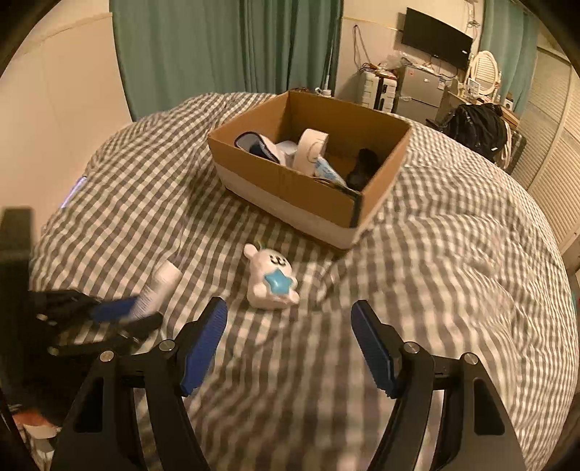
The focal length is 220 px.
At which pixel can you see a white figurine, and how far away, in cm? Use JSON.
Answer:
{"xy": [270, 277], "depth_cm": 20.8}

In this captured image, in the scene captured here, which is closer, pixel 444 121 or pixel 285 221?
pixel 285 221

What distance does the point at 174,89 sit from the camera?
2.993ft

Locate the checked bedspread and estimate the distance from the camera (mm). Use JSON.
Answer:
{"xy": [453, 275], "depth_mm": 163}

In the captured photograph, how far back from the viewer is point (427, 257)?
198 millimetres

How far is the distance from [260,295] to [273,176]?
0.12 meters

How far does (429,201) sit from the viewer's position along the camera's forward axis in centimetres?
27.8

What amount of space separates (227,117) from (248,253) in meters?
0.34

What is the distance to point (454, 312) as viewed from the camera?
133 mm

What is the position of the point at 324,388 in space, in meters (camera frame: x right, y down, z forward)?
(0.022, 0.093, 0.120)

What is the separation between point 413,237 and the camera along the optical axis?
221 mm

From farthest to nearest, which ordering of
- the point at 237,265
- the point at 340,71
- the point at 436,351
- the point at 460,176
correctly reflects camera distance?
the point at 340,71
the point at 460,176
the point at 237,265
the point at 436,351

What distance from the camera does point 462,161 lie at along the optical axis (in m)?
0.42

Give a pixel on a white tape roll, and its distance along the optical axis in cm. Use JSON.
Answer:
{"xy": [310, 150], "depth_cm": 27.3}

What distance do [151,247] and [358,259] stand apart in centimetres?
25.2

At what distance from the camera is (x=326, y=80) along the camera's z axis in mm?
1764

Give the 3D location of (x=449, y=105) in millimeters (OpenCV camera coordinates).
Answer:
(1457, -1251, 1352)

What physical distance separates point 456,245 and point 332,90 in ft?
7.29

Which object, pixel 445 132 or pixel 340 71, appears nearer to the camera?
pixel 445 132

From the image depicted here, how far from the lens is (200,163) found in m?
0.34

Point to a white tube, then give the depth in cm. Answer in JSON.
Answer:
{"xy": [158, 290], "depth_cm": 16.5}

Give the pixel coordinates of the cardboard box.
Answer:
[312, 170]
